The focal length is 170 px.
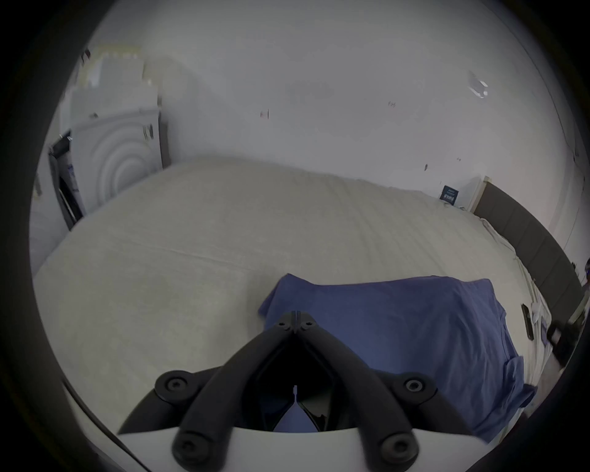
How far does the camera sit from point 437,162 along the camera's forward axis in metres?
0.80

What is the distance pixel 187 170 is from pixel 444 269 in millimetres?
954

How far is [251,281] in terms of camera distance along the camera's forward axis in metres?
0.25

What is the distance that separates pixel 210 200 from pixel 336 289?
37.7 cm

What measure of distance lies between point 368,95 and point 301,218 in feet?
2.61

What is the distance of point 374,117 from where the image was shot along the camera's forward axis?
0.71m

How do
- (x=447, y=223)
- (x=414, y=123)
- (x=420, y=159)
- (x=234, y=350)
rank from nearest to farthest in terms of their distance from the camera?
1. (x=234, y=350)
2. (x=447, y=223)
3. (x=414, y=123)
4. (x=420, y=159)

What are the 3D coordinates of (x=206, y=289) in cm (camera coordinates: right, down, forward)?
(-12.7, 7.6, 22.2)

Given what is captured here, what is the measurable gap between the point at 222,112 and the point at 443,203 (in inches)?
55.15

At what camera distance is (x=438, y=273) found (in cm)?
31.6

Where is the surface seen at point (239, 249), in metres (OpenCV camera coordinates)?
(-0.098, 0.022, 0.298)

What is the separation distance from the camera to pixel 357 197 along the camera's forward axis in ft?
1.95

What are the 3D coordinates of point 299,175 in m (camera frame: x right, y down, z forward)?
(0.016, -0.262, 0.716)

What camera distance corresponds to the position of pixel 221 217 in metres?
0.37

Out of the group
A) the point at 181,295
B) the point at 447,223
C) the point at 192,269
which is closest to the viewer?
the point at 181,295

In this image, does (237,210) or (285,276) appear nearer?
(285,276)

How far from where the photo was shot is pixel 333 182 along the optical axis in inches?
28.05

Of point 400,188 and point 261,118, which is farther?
point 400,188

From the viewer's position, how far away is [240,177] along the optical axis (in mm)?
591

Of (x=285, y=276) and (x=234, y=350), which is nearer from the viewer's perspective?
(x=234, y=350)

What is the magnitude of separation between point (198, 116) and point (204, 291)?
0.99 metres

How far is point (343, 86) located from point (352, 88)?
0.158 ft

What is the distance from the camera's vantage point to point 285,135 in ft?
2.64
